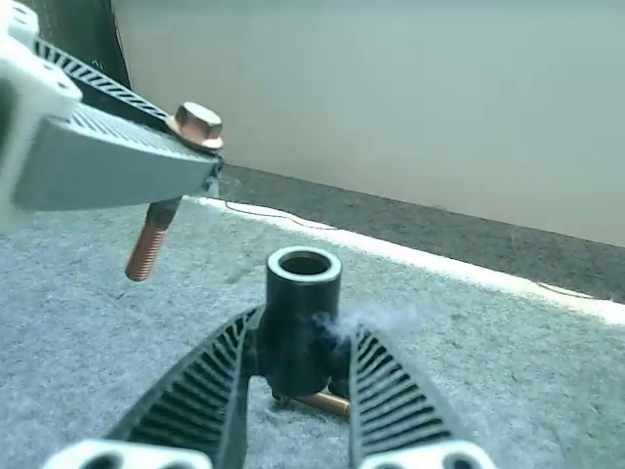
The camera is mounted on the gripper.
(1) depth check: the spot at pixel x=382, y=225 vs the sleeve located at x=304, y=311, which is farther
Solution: The spot at pixel x=382, y=225.
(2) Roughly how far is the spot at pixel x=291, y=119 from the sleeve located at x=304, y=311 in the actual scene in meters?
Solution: 0.497m.
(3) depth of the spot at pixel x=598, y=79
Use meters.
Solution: 0.369m.
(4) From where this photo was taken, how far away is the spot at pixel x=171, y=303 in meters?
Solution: 0.361m.
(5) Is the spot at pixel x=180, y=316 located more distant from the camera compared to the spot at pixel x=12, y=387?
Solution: Yes.
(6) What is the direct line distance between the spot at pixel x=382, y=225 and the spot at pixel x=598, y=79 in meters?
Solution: 0.229m.
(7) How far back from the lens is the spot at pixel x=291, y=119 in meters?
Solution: 0.573m.
